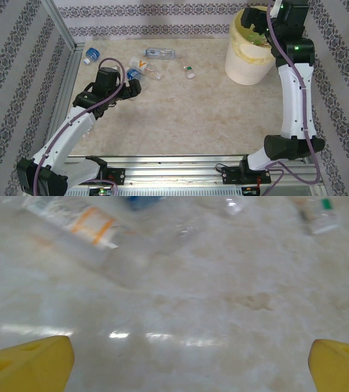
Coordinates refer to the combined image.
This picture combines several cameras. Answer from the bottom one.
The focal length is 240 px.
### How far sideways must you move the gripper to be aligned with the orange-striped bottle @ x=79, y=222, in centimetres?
10.9 centimetres to the left

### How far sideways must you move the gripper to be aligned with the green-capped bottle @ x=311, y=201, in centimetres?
19.8 centimetres to the right

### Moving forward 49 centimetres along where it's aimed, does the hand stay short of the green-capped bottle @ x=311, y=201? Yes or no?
No

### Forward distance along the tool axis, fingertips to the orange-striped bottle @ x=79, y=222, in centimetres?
Approx. 15.4 centimetres

